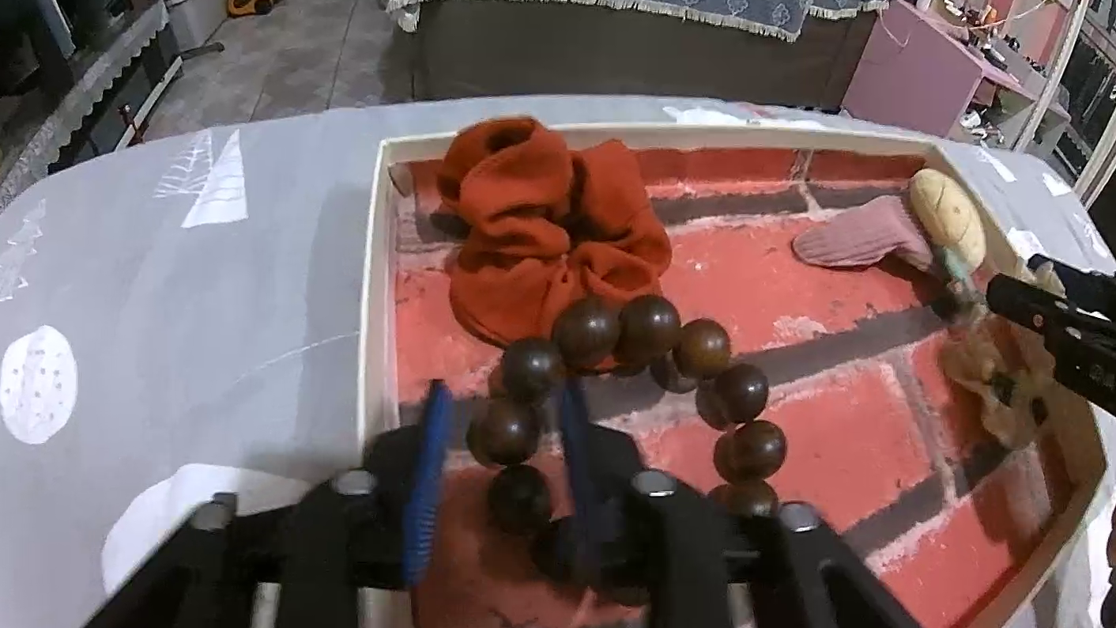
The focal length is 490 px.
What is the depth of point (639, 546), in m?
0.07
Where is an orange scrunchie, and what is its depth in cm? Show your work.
Position in the image: (563, 225)
Edge pixels: (529, 118), (567, 305)
Size in the image = √((567 − 529)² + (305 − 118)²) = 191 px
True size ≈ 6.0 cm
Distance from the camera = focal length × true size ÷ size in the image = 490 × 6.0 ÷ 191 = 15.4 cm
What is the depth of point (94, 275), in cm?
17.4
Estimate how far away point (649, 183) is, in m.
0.22
